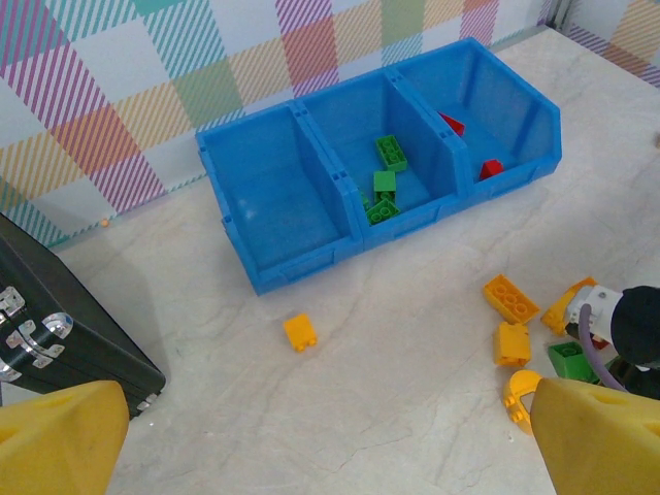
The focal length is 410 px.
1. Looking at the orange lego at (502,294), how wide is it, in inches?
1.5
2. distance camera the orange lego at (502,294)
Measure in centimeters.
49.4
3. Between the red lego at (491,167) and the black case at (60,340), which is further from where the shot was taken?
red lego
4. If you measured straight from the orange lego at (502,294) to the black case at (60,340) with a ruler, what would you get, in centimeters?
46.4
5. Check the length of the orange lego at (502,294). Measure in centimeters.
6.3
